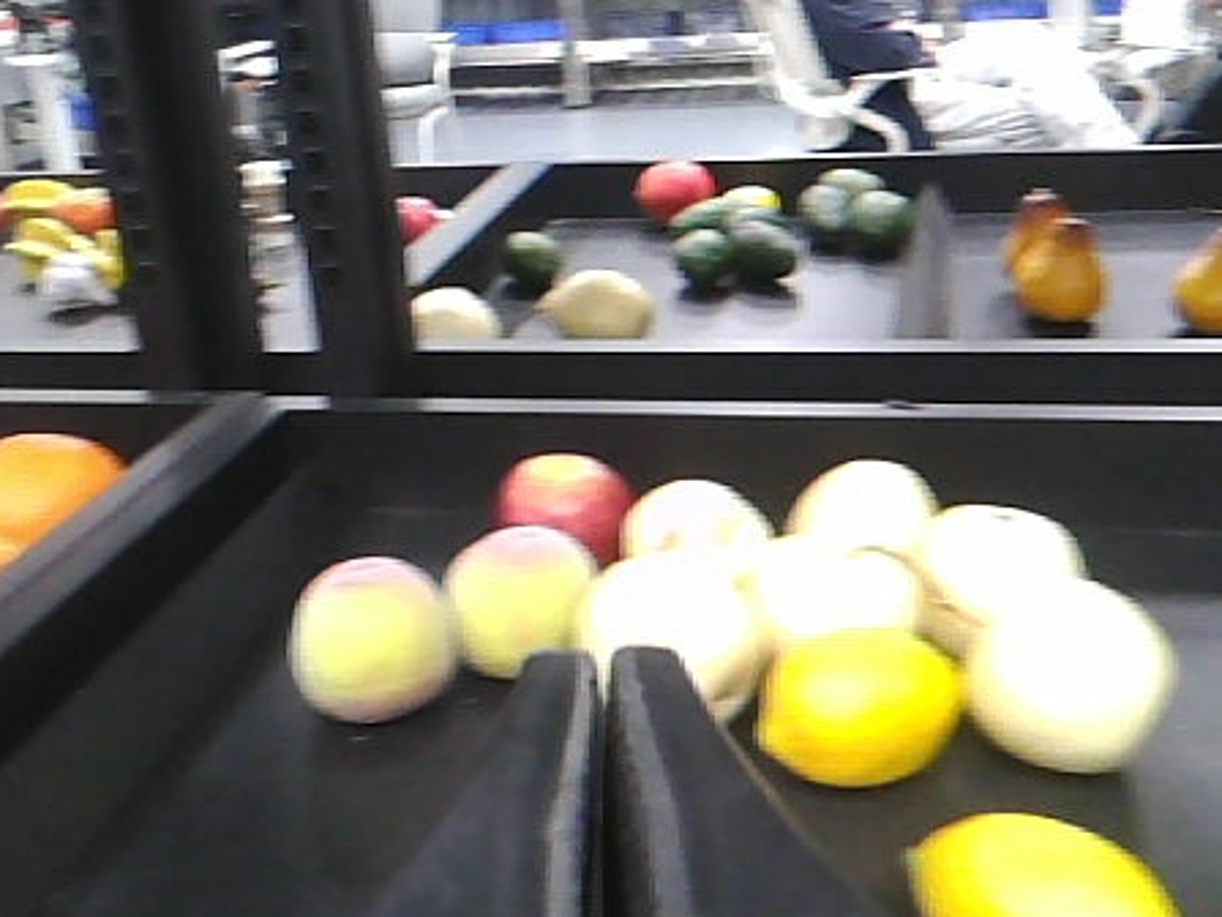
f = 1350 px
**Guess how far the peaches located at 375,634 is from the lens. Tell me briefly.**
Depth: 62.6 cm.

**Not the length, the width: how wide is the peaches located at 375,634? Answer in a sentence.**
I'd say 7.8 cm.

